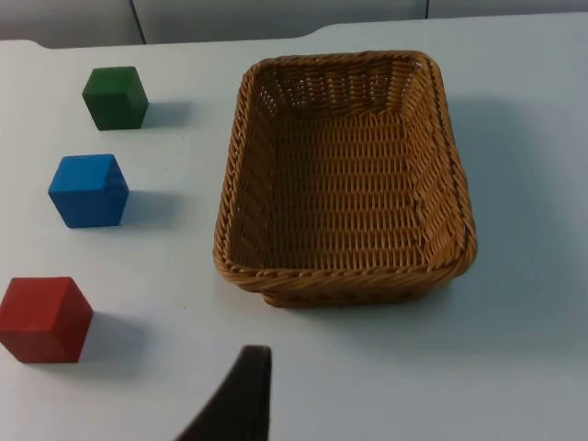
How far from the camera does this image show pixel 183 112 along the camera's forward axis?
0.654 meters

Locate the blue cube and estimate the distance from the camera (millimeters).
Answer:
(87,190), 507 millimeters

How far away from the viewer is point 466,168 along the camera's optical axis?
552 millimetres

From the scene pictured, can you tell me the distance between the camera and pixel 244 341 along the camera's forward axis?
1.469 ft

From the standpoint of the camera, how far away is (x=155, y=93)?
0.684 metres

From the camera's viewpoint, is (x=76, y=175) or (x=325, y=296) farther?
(x=76, y=175)

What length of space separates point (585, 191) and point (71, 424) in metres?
0.478

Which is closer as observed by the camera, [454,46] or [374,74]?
[374,74]

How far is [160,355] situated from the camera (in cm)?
44.6

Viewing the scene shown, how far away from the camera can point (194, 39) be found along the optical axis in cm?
82.1

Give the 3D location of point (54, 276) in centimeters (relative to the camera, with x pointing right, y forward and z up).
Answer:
(-21.6, 51.0, -3.6)

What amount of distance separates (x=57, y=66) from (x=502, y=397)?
665 mm

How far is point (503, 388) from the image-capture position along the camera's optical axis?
404 millimetres

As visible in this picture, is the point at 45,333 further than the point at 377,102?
No

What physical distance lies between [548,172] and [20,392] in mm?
500

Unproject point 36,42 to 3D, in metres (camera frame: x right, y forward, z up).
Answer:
(-0.387, 0.852, 0.293)

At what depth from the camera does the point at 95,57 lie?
0.750 meters

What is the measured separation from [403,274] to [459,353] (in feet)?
0.271
